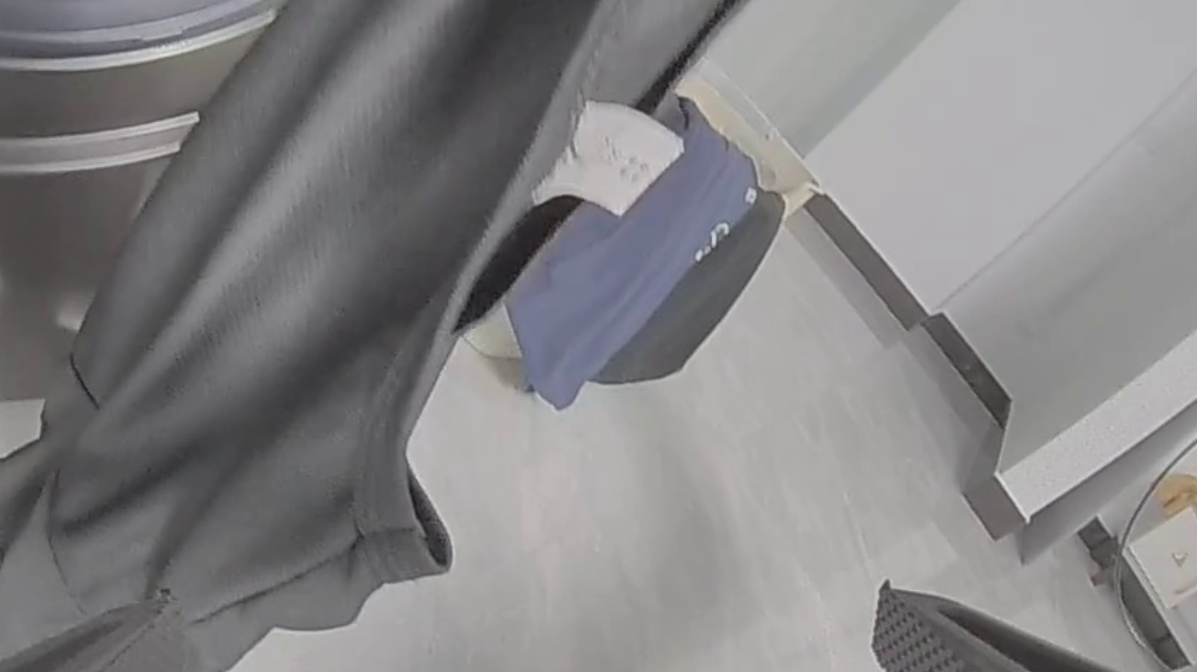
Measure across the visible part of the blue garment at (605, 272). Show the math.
Real span ≈ 28.0 cm
Edge pixels: (523, 365), (723, 141)
Apparent span = sqrt((723 - 523)^2 + (365 - 141)^2) = 300 px
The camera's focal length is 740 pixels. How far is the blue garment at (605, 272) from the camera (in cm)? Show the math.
Depth = focal length * real span / apparent span = 740 * 28.0 / 300 = 69.1 cm
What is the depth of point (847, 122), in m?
2.31
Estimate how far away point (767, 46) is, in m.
1.73
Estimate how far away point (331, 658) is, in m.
0.47
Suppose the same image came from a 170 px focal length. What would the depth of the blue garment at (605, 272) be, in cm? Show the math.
Depth = focal length * real span / apparent span = 170 * 28.0 / 300 = 15.9 cm
